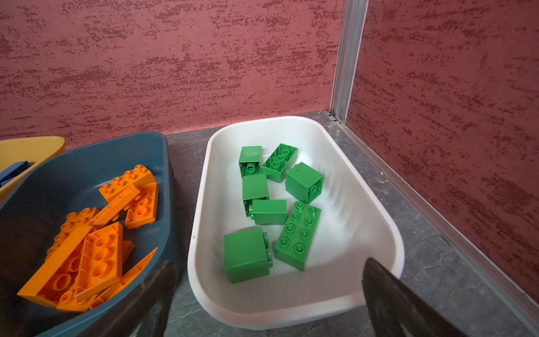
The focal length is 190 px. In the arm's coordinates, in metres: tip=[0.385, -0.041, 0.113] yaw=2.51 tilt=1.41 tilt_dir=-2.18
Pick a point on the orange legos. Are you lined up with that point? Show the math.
Orange legos: at (102, 256)
Going straight down, the gripper lands at: (269, 304)
Gap right in the picture ≈ -0.172 m
Gap up in the picture ≈ 0.057 m
Picture right, in the arm's axes = (cos(yaw), sin(yaw)) = (cos(2.51), sin(2.51)) = (-0.807, 0.590)
Picture up, in the arm's axes = (-sin(yaw), cos(yaw)) = (-0.590, -0.807)
Move = gap right × picture right + gap up × picture up = -0.172 × (-0.807, 0.590) + 0.057 × (-0.590, -0.807) = (0.105, -0.147) m
Target = tip + move = (0.385, -0.041) + (0.105, -0.147) = (0.490, -0.188) m
Distance to move = √(0.105² + (-0.147)²) = 0.181 m
Lined up (within 0.02 m)? 0.181 ≥ 0.02, so no
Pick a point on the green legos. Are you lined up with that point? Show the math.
Green legos: at (297, 234)
Going straight down, the gripper lands at: (269, 304)
Gap right in the picture ≈ 0.028 m
Gap up in the picture ≈ 0.072 m
Picture right, in the arm's axes = (cos(yaw), sin(yaw)) = (cos(2.51), sin(2.51)) = (-0.807, 0.590)
Picture up, in the arm's axes = (-sin(yaw), cos(yaw)) = (-0.590, -0.807)
Move = gap right × picture right + gap up × picture up = 0.028 × (-0.807, 0.590) + 0.072 × (-0.590, -0.807) = (-0.065, -0.042) m
Target = tip + move = (0.385, -0.041) + (-0.065, -0.042) = (0.320, -0.083) m
Distance to move = √((-0.065)² + (-0.042)²) = 0.077 m
Lined up (within 0.02 m)? 0.077 ≥ 0.02, so no
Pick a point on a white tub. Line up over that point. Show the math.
White tub: at (335, 163)
Going straight down, the gripper lands at: (269, 304)
Gap right in the picture ≈ 0.082 m
Gap up in the picture ≈ 0.140 m
Picture right, in the arm's axes = (cos(yaw), sin(yaw)) = (cos(2.51), sin(2.51)) = (-0.807, 0.590)
Picture up, in the arm's axes = (-sin(yaw), cos(yaw)) = (-0.590, -0.807)
Move = gap right × picture right + gap up × picture up = 0.082 × (-0.807, 0.590) + 0.140 × (-0.590, -0.807) = (-0.149, -0.065) m
Target = tip + move = (0.385, -0.041) + (-0.149, -0.065) = (0.236, -0.106) m
Distance to move = √((-0.149)² + (-0.065)²) = 0.163 m
Lined up to begin with (within 0.02 m)? 0.163 ≥ 0.02, so no
